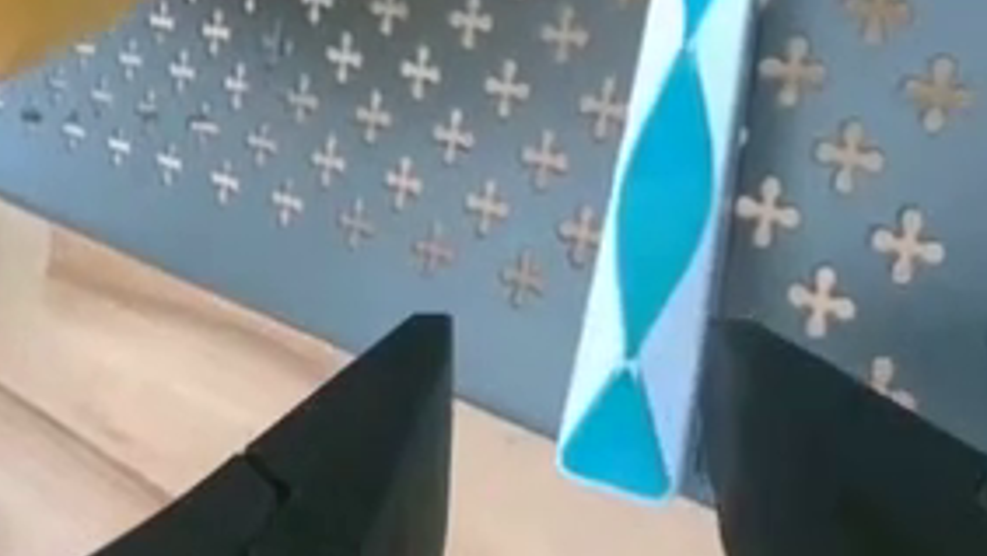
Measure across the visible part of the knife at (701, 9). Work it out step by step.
Real span ~ 1.1 cm
Endpoints: (652, 2), (752, 17)
Span in pixels = sqrt((752 - 652)**2 + (17 - 2)**2) = 101 px
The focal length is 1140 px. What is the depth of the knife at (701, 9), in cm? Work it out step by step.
Distance from the camera = focal length * real span / span in pixels = 1140 * 1.1 / 101 = 12.4 cm
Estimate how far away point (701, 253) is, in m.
0.122
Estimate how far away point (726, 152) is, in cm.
12.1
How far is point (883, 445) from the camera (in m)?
0.078
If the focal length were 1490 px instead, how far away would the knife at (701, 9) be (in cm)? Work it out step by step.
Distance from the camera = focal length * real span / span in pixels = 1490 * 1.1 / 101 = 16.2 cm
